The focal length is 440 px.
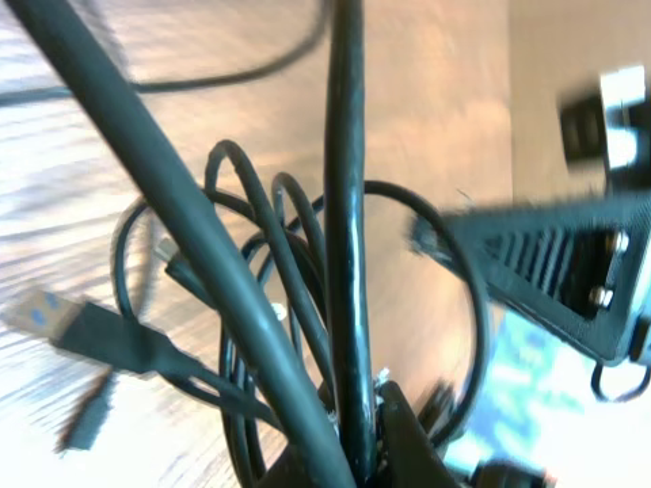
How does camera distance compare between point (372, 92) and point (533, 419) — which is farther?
point (533, 419)

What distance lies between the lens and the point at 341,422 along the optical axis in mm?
70

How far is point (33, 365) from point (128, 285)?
2.19 inches

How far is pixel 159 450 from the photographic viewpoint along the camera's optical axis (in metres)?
0.27

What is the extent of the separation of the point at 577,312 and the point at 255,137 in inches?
9.25

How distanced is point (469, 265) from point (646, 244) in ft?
0.21

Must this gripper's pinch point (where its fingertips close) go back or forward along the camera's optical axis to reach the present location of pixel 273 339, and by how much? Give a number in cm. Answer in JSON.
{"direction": "back", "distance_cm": 3.3}

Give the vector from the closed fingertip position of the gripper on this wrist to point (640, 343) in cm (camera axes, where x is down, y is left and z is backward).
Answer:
(0.5, -11.3, -6.3)

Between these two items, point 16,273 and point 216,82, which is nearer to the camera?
point 16,273

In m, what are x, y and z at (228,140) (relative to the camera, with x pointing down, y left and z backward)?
(-0.067, 0.062, -0.292)

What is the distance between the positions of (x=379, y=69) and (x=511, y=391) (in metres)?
0.85

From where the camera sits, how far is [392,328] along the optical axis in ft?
1.61

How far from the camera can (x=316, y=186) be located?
370mm

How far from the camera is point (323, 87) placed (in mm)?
370

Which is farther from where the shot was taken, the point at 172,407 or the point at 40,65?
the point at 172,407

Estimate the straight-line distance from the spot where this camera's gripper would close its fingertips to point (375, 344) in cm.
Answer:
37.5

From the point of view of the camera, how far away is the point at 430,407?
570mm

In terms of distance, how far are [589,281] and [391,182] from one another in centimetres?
32.2

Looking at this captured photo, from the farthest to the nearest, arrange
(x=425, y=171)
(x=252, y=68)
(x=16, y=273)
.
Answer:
1. (x=425, y=171)
2. (x=252, y=68)
3. (x=16, y=273)

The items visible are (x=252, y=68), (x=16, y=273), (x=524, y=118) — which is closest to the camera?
(x=16, y=273)

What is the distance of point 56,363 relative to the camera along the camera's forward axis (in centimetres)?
22.6

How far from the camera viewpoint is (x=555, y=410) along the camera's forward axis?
936mm

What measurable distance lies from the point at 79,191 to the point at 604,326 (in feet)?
0.80

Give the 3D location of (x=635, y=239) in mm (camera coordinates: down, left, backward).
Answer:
(-2, -113, -149)

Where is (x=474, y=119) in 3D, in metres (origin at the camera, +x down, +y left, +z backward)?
(-0.188, -0.226, -0.649)

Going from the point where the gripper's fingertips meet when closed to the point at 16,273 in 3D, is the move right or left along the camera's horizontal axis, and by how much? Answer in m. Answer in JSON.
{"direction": "left", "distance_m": 0.146}

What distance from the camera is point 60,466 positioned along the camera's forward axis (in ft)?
0.75
